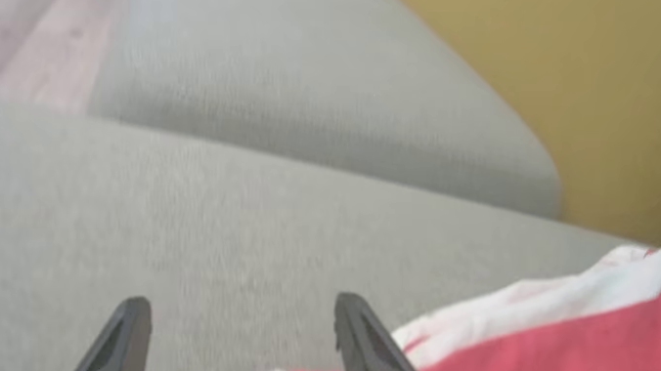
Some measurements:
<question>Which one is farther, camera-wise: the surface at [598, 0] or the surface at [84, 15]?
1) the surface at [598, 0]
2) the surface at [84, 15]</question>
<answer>2</answer>
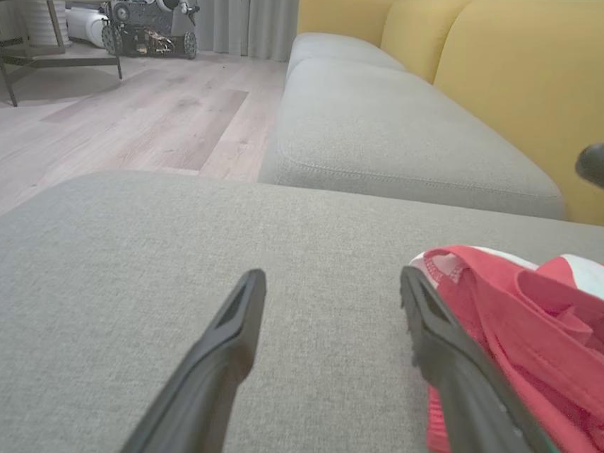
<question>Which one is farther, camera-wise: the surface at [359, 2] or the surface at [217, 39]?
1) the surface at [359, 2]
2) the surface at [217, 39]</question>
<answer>2</answer>
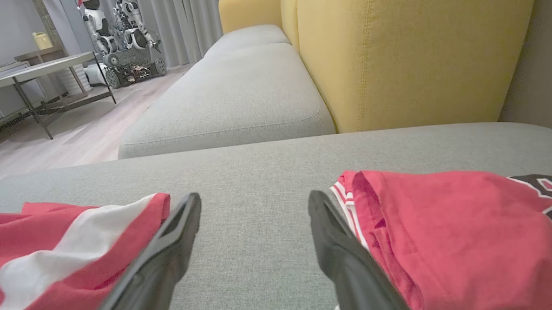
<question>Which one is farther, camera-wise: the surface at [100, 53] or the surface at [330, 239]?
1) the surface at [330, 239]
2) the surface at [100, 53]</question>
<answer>2</answer>
